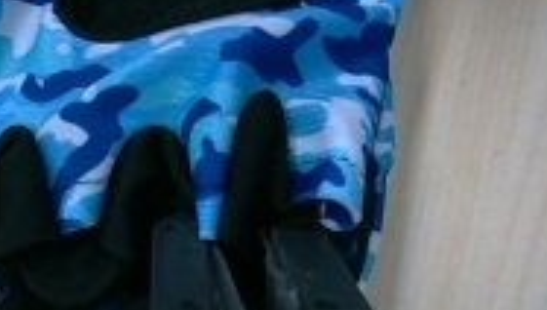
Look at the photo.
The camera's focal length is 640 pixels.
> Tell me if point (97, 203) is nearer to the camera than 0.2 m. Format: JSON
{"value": true}
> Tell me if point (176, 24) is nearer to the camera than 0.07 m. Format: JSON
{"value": false}
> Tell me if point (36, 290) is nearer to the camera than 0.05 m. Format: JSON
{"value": false}
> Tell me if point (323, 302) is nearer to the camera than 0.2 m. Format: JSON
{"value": true}
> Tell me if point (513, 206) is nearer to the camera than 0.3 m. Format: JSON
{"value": true}
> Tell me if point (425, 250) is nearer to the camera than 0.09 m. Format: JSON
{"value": false}
